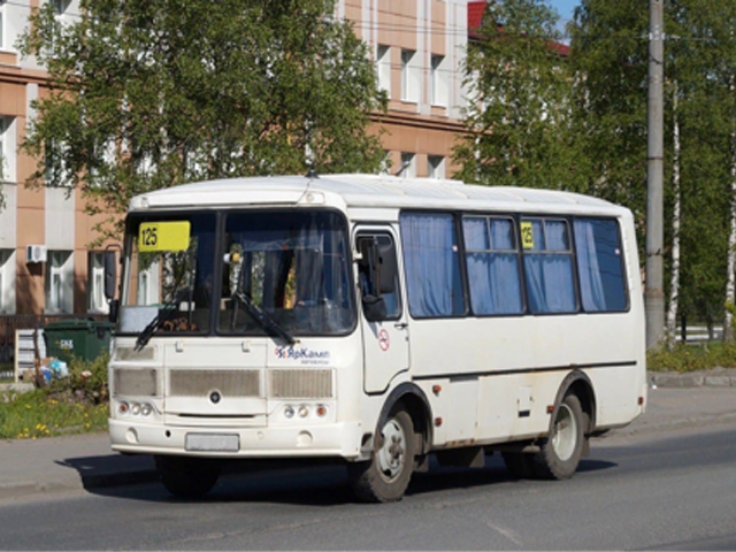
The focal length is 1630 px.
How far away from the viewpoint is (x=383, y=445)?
13243 millimetres

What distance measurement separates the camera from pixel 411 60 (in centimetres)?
5582

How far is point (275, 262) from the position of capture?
1311cm

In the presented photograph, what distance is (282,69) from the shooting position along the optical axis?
27086mm

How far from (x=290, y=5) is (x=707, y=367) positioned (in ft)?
39.4

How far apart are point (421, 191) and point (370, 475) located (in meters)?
2.79

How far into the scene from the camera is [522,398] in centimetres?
1520

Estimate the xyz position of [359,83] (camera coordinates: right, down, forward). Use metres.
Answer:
(-0.15, -3.33, 28.12)

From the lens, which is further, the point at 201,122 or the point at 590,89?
the point at 590,89

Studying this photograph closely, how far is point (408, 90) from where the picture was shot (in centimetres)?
5582

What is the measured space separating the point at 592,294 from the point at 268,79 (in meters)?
11.9

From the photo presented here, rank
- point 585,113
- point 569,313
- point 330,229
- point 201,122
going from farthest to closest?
point 585,113 > point 201,122 > point 569,313 > point 330,229

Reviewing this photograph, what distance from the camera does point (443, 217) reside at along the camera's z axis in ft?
47.7

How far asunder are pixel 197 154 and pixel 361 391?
15370 millimetres

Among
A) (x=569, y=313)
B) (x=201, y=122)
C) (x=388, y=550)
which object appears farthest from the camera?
(x=201, y=122)

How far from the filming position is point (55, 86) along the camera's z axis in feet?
93.5

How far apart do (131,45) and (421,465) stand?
49.6ft

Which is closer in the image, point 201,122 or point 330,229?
point 330,229

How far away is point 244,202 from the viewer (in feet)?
43.4

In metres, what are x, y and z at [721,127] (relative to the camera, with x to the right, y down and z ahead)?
(11.62, -4.89, 53.47)

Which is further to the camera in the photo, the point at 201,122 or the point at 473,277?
the point at 201,122

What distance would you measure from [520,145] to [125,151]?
1140 cm

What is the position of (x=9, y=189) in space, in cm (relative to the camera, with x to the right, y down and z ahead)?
(-946, -229, 4285)
